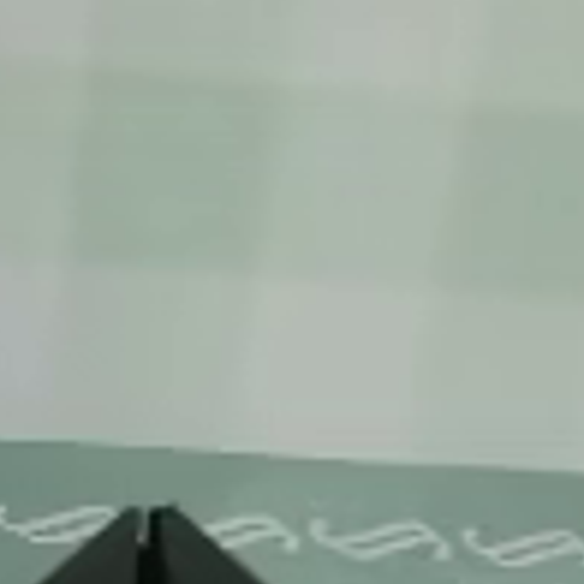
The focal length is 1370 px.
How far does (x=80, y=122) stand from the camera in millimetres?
280

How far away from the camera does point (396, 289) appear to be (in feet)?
1.018

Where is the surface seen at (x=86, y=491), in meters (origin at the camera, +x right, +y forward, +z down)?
(-0.046, 0.305, 0.045)

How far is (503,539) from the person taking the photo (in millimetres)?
337

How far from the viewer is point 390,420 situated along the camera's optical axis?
319 mm

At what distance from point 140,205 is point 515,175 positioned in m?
0.084

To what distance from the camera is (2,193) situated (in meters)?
0.280

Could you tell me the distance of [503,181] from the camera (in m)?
0.310

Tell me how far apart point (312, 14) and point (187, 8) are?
0.087ft

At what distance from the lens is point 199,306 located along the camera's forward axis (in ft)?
0.982

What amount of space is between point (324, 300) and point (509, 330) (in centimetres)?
4.5

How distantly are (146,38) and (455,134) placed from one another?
72mm

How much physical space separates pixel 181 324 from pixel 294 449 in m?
0.041

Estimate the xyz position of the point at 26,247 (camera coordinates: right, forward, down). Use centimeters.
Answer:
(-5.6, 28.5, -0.9)

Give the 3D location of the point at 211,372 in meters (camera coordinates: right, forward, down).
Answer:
(-0.018, 0.304, 0.018)

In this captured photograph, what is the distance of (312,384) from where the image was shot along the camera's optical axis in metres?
0.311

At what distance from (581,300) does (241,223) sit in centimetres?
8.3

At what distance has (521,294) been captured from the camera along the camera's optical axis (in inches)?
12.58
